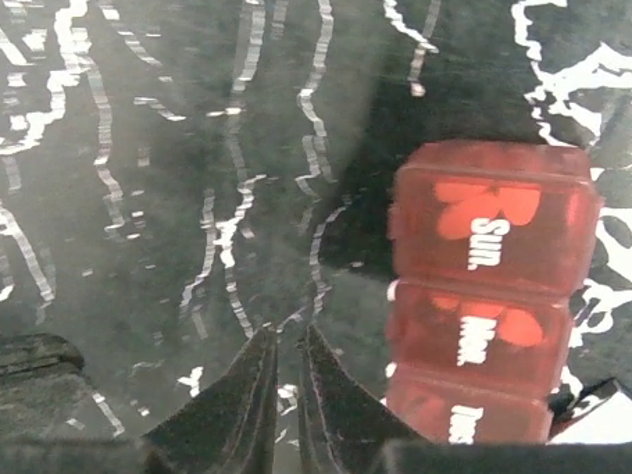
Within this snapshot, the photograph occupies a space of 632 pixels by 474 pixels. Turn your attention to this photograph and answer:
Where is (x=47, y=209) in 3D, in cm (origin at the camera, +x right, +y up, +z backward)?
(-9.0, 0.9, -19.8)

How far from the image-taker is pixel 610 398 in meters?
0.16

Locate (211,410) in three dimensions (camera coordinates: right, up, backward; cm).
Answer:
(-1.6, -2.6, -9.0)

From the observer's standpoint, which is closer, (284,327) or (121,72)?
(121,72)

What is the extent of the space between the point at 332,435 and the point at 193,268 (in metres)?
0.12

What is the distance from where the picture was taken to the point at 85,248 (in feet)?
0.66

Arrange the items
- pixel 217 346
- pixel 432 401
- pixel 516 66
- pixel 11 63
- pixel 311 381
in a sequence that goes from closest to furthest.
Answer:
pixel 311 381 < pixel 516 66 < pixel 432 401 < pixel 11 63 < pixel 217 346

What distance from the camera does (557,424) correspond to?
6.48 inches

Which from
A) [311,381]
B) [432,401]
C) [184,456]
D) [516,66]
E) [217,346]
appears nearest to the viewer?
[184,456]

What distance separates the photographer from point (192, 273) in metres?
0.19

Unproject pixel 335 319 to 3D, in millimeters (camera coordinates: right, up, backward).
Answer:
(6, -25, -180)

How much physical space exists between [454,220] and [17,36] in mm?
131

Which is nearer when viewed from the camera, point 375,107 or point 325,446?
point 325,446

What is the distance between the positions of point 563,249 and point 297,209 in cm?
7.1

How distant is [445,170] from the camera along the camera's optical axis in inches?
4.87

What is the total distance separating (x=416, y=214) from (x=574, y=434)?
81mm

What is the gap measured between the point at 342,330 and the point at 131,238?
0.07 metres

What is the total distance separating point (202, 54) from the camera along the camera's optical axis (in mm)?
152

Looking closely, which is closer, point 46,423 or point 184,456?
point 184,456

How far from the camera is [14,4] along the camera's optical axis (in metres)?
0.16

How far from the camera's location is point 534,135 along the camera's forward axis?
0.446 ft

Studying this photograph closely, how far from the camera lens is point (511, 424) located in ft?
0.48

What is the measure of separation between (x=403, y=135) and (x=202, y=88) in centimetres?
5.3
